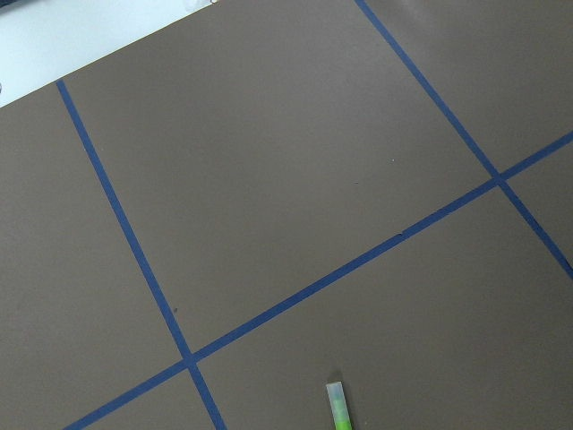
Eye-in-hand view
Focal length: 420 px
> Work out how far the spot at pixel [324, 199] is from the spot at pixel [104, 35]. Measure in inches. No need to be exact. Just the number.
19
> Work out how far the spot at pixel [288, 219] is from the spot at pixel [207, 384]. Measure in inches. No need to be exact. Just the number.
8
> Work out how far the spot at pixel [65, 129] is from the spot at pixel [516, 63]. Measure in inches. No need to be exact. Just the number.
23
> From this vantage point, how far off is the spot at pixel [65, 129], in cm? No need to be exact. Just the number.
52
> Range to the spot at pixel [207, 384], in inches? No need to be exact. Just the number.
17
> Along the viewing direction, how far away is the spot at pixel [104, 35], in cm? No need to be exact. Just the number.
68
